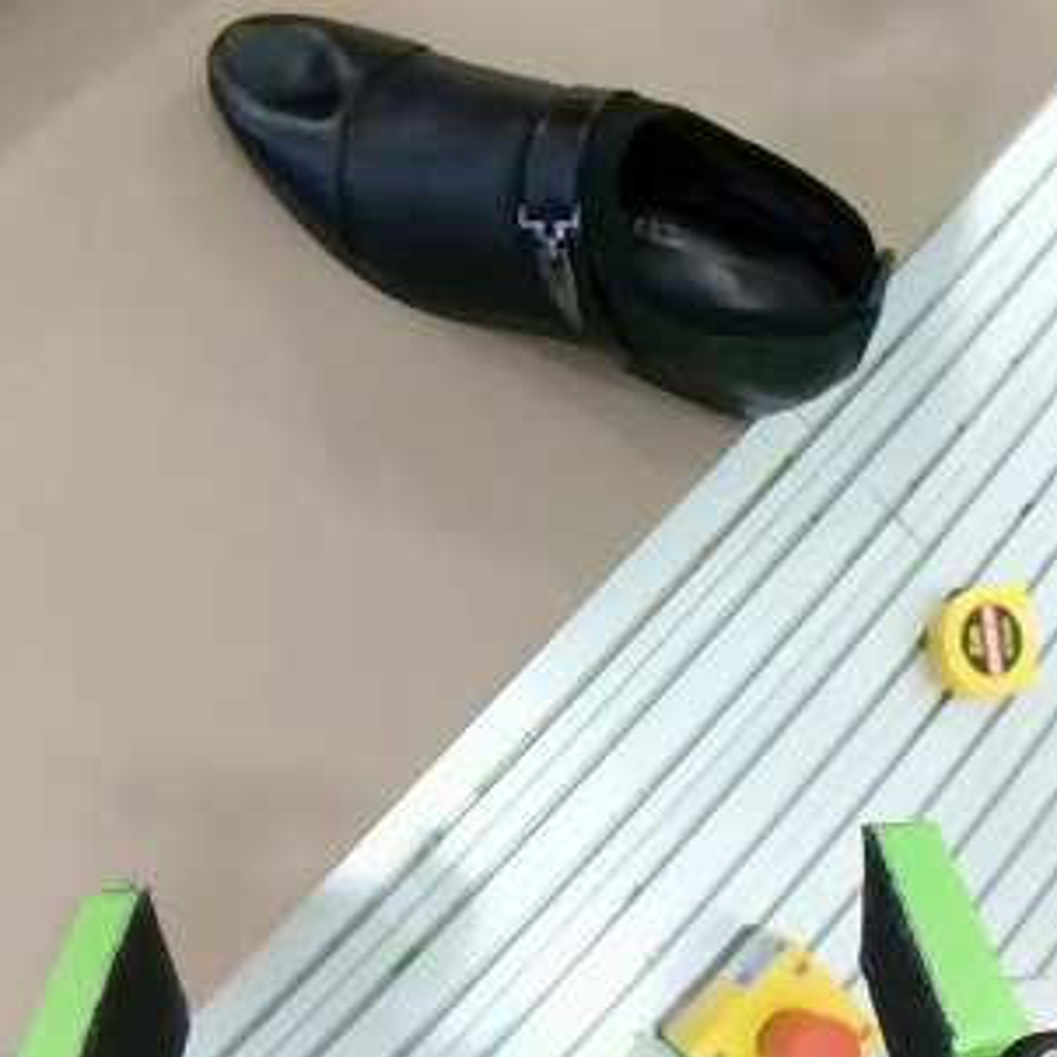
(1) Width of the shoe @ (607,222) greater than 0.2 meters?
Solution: No.
